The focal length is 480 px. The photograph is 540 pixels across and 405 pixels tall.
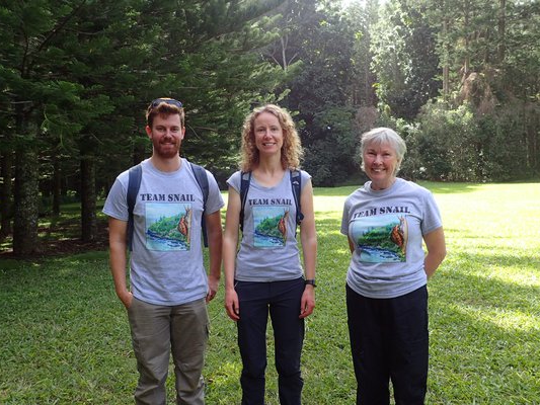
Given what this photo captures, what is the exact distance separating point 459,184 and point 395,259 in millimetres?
25472

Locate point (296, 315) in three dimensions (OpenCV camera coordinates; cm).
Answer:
(13, 58, 244)

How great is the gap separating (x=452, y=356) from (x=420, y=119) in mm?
27267

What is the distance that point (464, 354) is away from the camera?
3.79 meters

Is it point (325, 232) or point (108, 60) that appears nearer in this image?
point (108, 60)

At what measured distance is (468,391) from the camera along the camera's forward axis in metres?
3.19

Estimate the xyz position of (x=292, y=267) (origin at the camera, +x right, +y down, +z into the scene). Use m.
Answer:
(0.11, 0.33, 2.42)

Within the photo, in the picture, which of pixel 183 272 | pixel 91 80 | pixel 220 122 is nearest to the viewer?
pixel 183 272

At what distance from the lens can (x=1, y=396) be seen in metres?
3.21

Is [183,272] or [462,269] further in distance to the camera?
[462,269]

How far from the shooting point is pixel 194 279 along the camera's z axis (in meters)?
2.38

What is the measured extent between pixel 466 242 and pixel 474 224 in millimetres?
2651

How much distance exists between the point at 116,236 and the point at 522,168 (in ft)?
98.1

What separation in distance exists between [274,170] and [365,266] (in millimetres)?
668

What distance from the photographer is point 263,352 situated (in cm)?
246

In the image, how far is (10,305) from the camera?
5483 mm

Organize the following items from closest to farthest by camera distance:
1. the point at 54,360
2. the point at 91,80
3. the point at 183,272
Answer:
the point at 183,272, the point at 54,360, the point at 91,80

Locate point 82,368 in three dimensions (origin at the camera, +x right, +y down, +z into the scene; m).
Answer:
(-1.45, 1.28, 3.65)

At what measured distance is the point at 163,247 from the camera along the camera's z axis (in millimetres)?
2310

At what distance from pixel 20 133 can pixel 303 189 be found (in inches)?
213

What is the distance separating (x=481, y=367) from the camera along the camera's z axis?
3.56 meters

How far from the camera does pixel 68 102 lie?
5649mm

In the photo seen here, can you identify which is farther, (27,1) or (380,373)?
(27,1)
